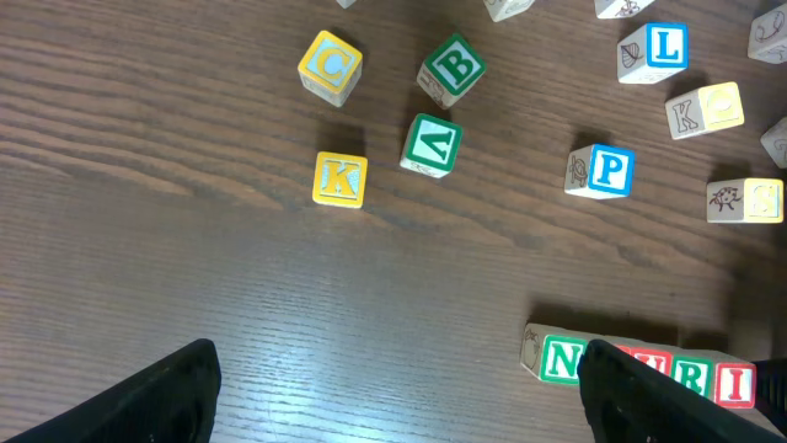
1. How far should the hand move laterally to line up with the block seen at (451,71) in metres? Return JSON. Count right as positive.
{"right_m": 0.035}
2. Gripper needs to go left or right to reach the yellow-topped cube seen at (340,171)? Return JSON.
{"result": "left"}
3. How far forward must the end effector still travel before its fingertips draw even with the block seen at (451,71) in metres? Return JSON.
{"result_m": 0.193}
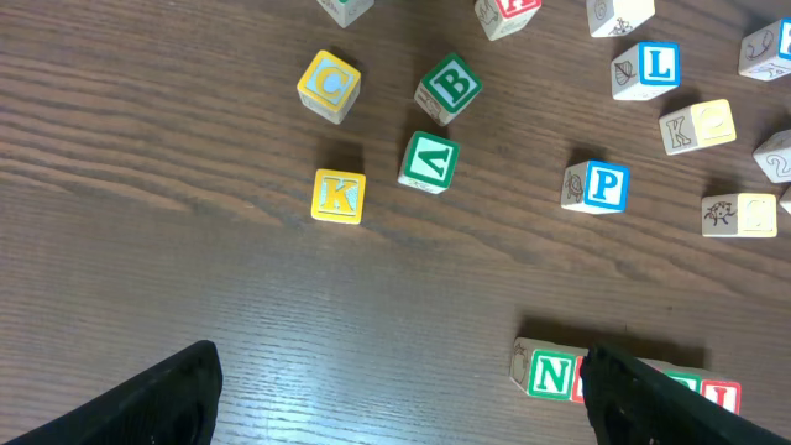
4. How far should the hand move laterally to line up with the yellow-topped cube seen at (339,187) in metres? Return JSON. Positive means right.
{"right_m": -0.035}
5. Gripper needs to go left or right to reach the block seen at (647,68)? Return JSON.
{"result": "right"}
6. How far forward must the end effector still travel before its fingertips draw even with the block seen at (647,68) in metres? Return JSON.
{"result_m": 0.219}
